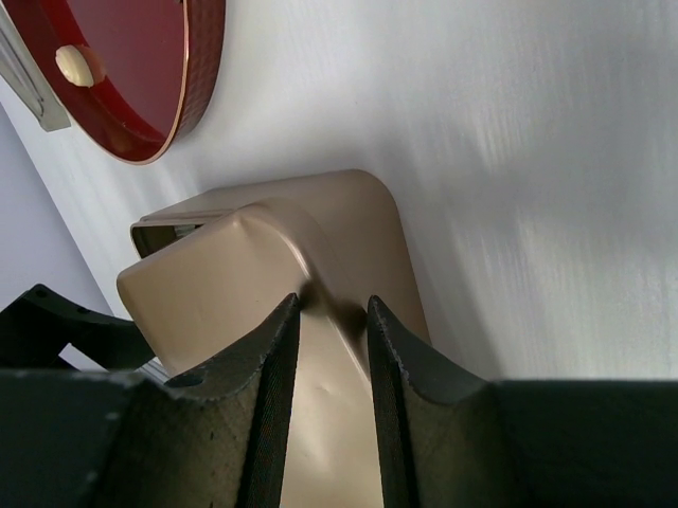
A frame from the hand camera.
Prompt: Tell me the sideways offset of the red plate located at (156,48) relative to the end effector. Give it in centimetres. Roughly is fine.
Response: 12 cm left.

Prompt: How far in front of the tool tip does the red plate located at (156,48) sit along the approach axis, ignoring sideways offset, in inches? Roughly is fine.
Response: Around 7 in forward.

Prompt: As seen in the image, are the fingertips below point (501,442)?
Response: No.

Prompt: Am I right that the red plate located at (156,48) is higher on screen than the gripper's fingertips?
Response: Yes.

